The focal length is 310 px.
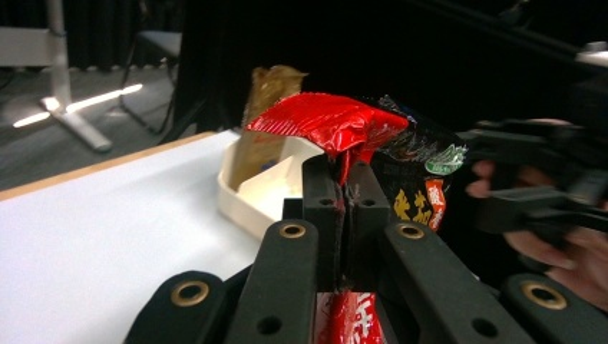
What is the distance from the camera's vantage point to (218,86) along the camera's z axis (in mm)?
1410

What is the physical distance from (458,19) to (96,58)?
220.8 cm

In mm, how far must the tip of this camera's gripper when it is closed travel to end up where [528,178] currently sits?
194

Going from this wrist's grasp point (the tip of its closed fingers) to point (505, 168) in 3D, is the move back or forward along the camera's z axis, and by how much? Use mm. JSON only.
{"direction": "forward", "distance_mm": 121}

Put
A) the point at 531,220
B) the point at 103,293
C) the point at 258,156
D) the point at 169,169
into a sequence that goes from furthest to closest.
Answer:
the point at 169,169 → the point at 258,156 → the point at 103,293 → the point at 531,220

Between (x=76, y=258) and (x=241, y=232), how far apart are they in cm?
17.1

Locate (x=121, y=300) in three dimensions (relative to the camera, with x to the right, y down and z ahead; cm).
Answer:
(-16.5, 11.6, 27.9)

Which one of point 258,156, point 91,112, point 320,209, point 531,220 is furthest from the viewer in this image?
point 91,112

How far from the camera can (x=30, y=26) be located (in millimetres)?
1398

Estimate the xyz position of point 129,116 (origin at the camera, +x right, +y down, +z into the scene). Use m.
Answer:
(-0.990, -0.316, 1.757)

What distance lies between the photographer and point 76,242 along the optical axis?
1.020 ft

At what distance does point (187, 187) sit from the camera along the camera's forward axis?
0.435 meters

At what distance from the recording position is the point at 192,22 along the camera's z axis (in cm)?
122.4

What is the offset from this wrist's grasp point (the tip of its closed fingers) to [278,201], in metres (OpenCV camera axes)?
(-0.047, 0.035, 0.345)

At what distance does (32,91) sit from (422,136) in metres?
2.169

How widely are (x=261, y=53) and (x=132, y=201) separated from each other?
1.000 m

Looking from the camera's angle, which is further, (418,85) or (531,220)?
(418,85)

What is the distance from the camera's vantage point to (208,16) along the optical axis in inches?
48.96

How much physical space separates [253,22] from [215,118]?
1.579ft

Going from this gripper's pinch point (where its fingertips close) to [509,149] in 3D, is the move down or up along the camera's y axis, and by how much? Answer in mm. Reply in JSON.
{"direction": "up", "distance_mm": 24}

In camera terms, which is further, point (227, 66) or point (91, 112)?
point (91, 112)

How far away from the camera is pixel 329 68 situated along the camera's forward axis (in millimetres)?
1059

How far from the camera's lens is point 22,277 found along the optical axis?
0.882ft

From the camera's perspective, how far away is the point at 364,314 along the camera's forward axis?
0.301 ft

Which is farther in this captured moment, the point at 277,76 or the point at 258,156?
the point at 258,156

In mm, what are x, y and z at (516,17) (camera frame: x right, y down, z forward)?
(627, -456, 911)

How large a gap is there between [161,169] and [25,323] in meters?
0.239
